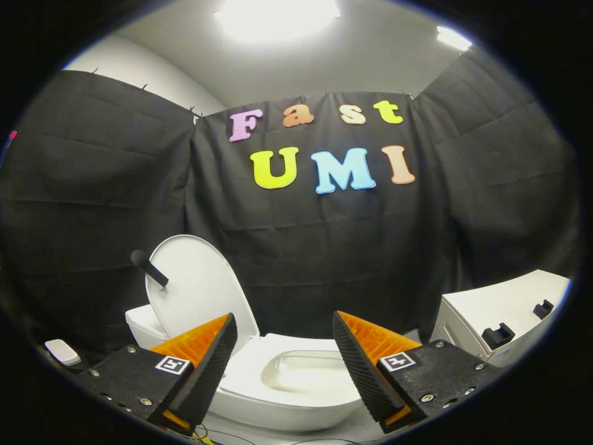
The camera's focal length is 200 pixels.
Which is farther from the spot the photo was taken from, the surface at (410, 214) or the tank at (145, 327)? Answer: the surface at (410, 214)
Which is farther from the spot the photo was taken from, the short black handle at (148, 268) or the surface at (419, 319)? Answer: the surface at (419, 319)
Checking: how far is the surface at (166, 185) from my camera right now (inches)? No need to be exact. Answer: 44 in
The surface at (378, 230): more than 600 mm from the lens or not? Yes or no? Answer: yes
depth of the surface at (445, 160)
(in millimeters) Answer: 1018 mm
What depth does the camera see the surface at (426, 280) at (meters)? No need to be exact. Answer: 1.07 m
